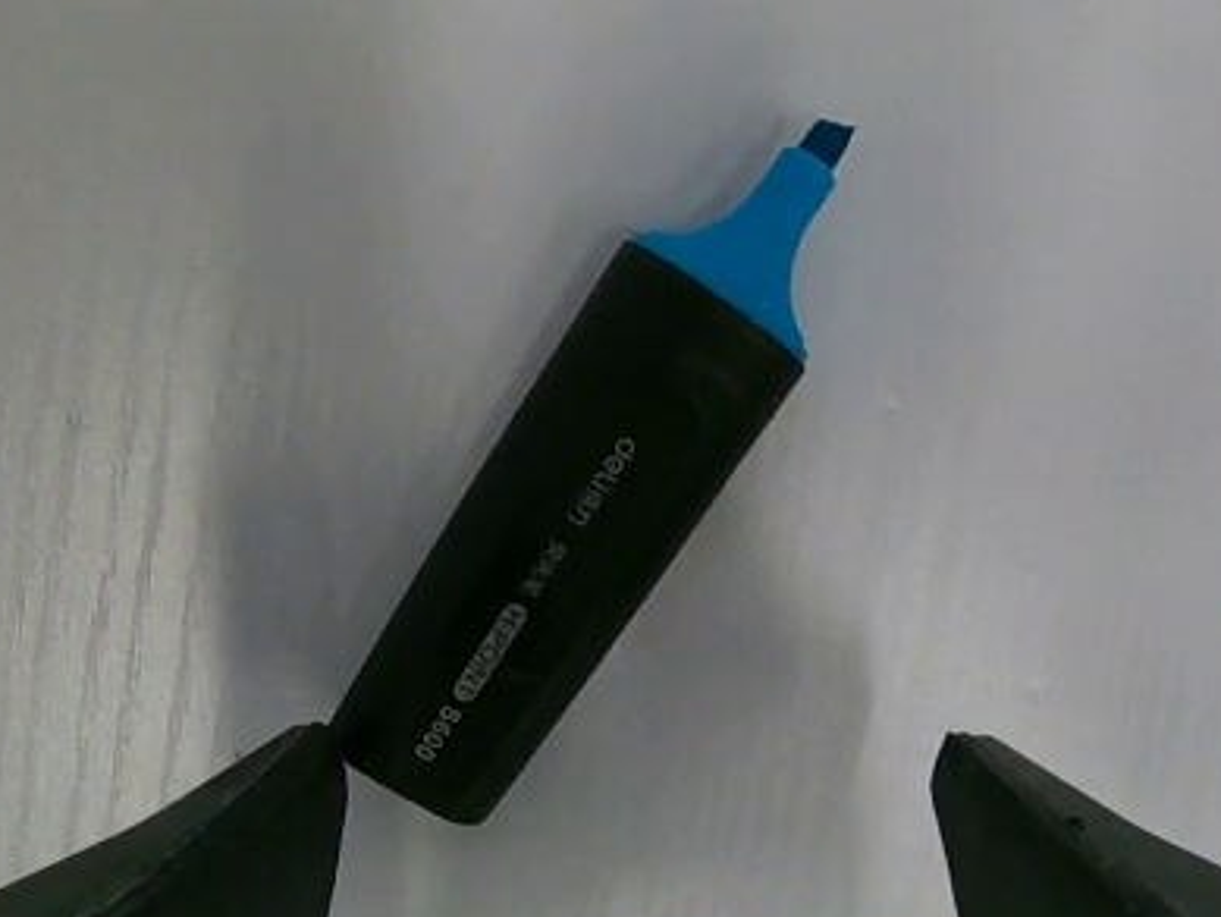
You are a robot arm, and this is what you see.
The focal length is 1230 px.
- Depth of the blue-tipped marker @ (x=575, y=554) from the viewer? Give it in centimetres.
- 14.7 centimetres
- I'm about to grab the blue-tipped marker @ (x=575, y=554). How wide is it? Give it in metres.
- 0.026 metres
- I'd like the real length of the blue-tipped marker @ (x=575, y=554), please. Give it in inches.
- 3.9 inches
